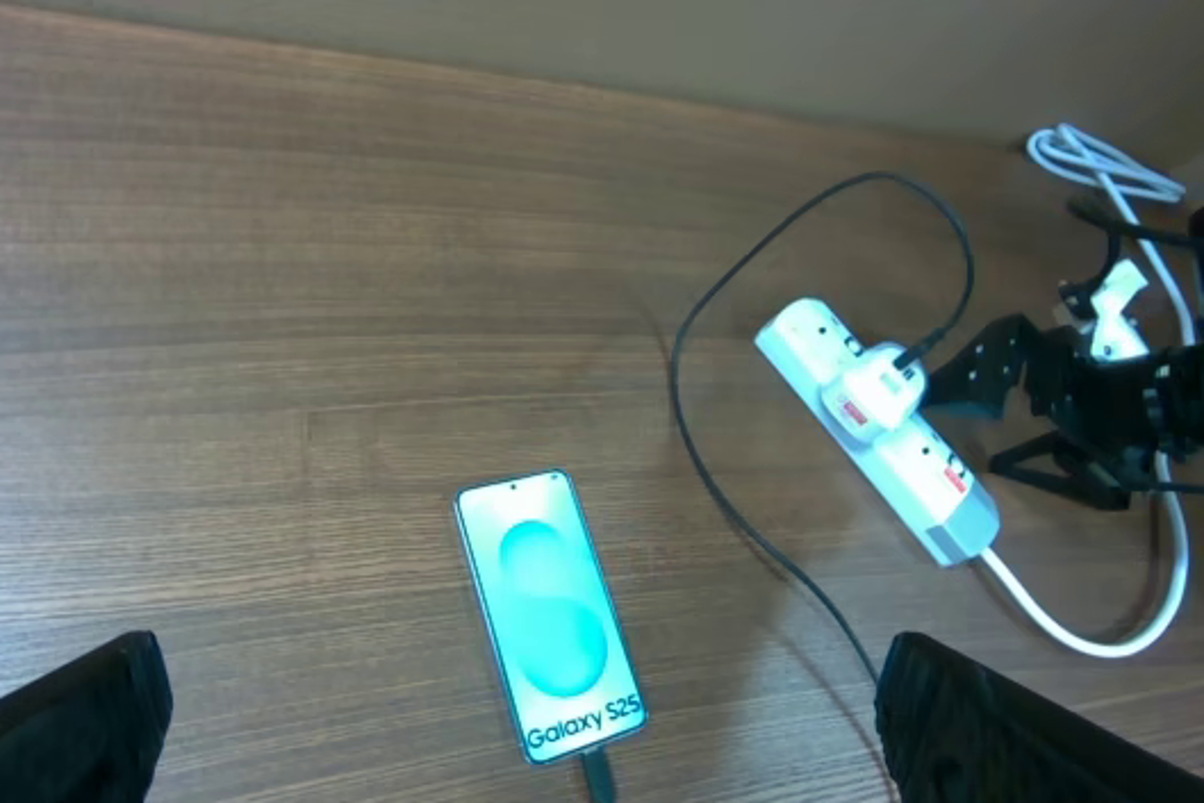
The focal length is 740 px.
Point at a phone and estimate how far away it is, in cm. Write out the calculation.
Location: (579, 706)
Edges: (505, 481), (590, 747)
Span in pixels = √((590 - 505)² + (747 - 481)²) = 279 px
True span ≈ 14.6 cm
Depth = focal length · true span / span in pixels = 740 · 14.6 / 279 = 38.7 cm
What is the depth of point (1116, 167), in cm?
76.5
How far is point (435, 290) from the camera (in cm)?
46.9
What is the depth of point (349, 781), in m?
0.34
